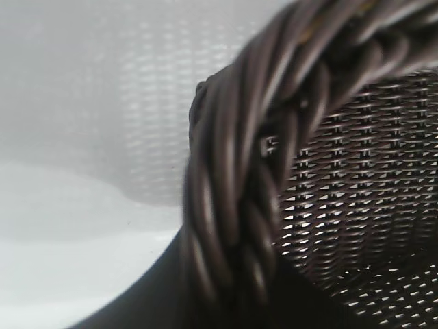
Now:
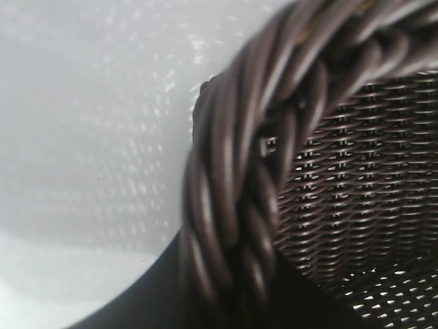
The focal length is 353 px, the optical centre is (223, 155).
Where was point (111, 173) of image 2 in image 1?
[103, 147]
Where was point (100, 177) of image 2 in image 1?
[93, 150]
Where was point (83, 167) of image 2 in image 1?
[79, 140]
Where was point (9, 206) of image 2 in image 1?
[14, 169]
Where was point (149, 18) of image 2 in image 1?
[141, 20]
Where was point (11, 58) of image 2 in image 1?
[27, 44]
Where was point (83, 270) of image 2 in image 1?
[73, 231]
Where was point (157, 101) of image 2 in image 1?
[144, 89]
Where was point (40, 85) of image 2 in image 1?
[48, 68]
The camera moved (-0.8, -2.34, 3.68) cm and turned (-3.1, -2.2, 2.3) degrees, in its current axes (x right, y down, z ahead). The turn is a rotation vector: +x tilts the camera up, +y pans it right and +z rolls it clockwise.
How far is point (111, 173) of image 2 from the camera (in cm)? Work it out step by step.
Match in image 1: (103, 147)
Lens distortion: small
Without the rotation = (103, 147) rotated by (3.1, 2.2, -2.3) degrees = (117, 133)
Disparity in y = 133 − 173 = -40 px
Pixels from centre = 133 − 155 = -22 px
Depth = (focal length × move down − pixels from centre × move ahead) / disparity = (353 × (-2.34) − (-22) × 3.68) / (-40) = (-826.02 − (-80.96)) / (-40) = -745.06 / (-40) = 18.6 cm
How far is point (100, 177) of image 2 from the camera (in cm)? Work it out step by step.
Match in image 1: (93, 150)
Lens distortion: small
Without the rotation = (93, 150) rotated by (3.1, 2.2, -2.3) degrees = (107, 136)
Disparity in y = 136 − 177 = -41 px
Pixels from centre = 136 − 155 = -19 px
Depth = (focal length × move down − pixels from centre × move ahead) / disparity = (353 × (-2.34) − (-19) × 3.68) / (-41) = (-826.02 − (-69.92)) / (-41) = -756.1 / (-41) = 18.4 cm
